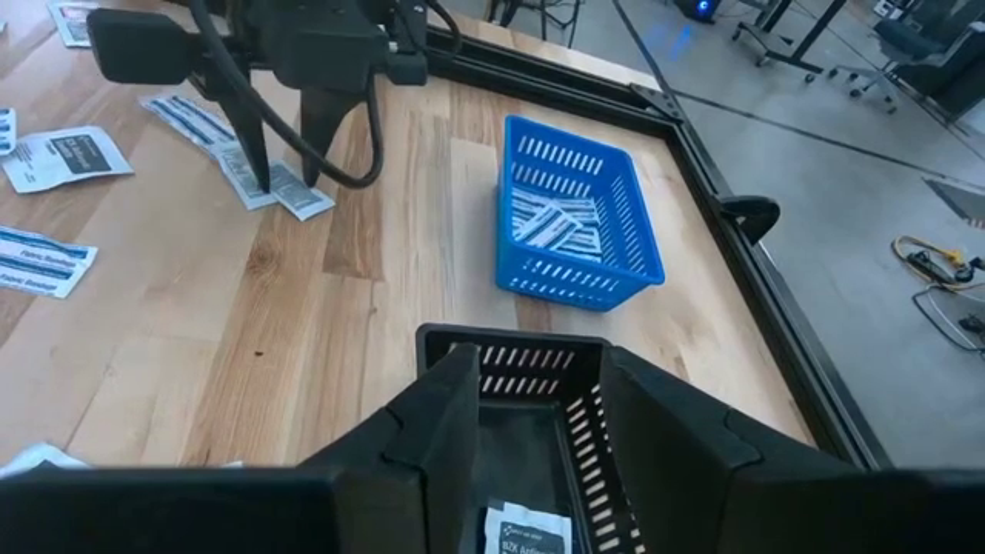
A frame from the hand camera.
how far left-right is the white packet at pixel (63, 156) relative to the hand
[1] 27.5 cm left
[2] 27.5 cm right
[1]
How far left or right should I steer the arm to line up with the blue basket at pixel (562, 166)?
[1] 4.9 cm left
[2] 4.9 cm right
[2]
would 20 cm of forward travel leave the gripper short of the black basket at pixel (545, 468)
[1] No
[2] Yes
[1]
For the black basket at pixel (545, 468), what's the left/right correction for the gripper?
1.8 cm right
What's the distance from my viewpoint to the white packet at pixel (63, 156)?
[1] 30.4 cm
[2] 63.2 cm
[1]
